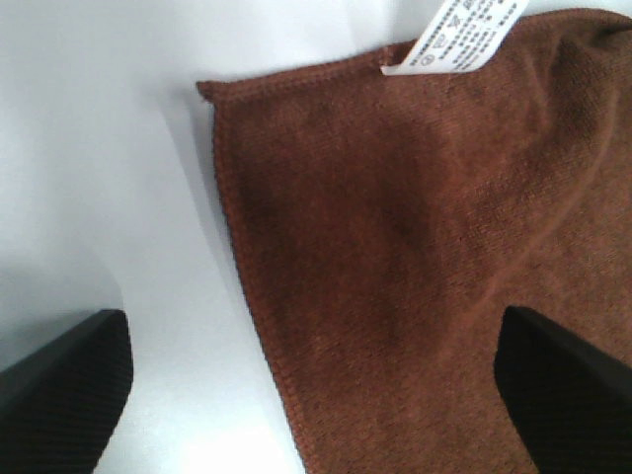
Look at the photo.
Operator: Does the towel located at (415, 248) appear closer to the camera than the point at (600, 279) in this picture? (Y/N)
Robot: Y.
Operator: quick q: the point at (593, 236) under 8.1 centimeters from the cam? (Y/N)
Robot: N.
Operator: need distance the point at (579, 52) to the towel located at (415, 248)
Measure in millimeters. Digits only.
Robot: 90
